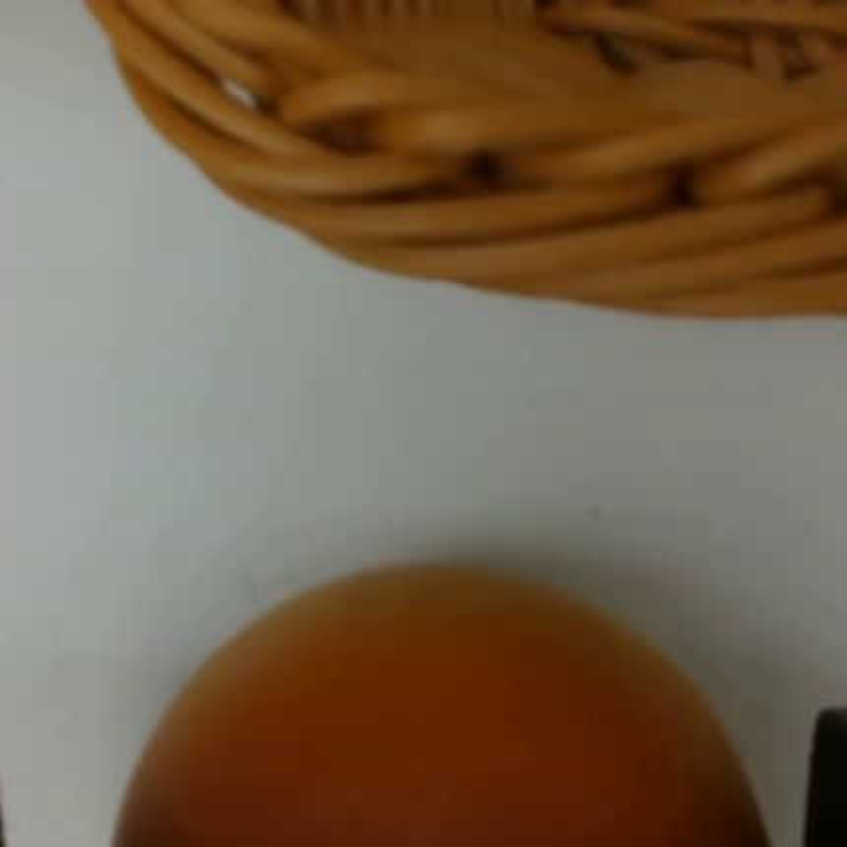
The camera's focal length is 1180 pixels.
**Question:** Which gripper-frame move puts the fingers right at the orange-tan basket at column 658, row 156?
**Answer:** 0.7 in to the right, 2.5 in up and 0.3 in back.

